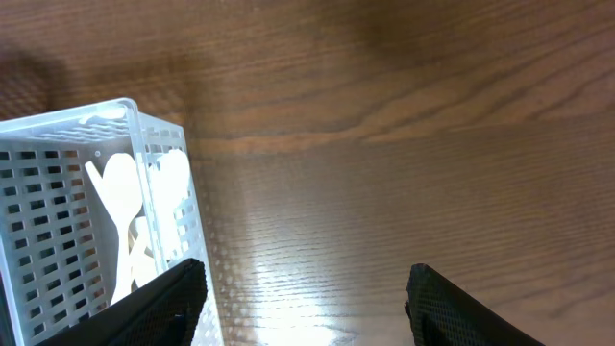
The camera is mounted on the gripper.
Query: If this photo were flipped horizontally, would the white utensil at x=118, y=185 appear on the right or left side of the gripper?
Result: Right
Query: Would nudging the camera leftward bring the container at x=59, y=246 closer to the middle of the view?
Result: Yes
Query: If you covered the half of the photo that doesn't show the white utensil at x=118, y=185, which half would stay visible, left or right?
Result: Left
